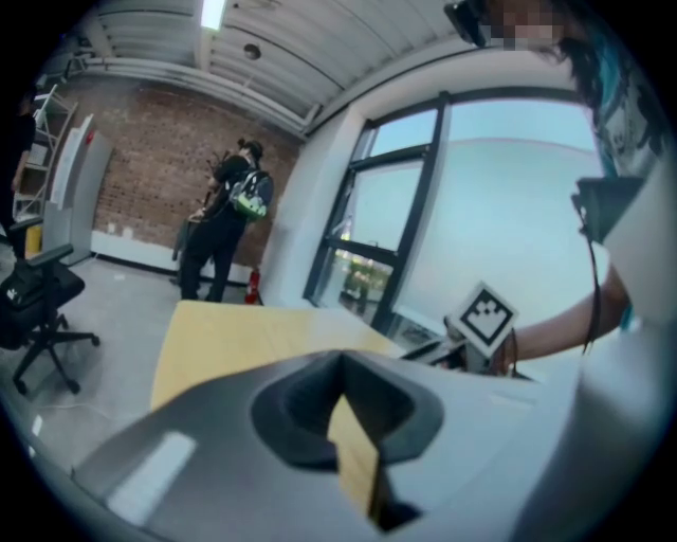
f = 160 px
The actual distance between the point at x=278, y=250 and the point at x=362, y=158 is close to one hundred forty-four centimetres.
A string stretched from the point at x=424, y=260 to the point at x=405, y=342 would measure fifty-five centimetres.
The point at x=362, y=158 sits one hundred fifty-six centimetres from the camera.
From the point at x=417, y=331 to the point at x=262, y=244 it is two hundred thirty-seven centimetres.
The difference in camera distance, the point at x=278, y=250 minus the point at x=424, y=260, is eighty-nine centimetres.
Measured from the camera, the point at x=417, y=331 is ninety-two centimetres away.
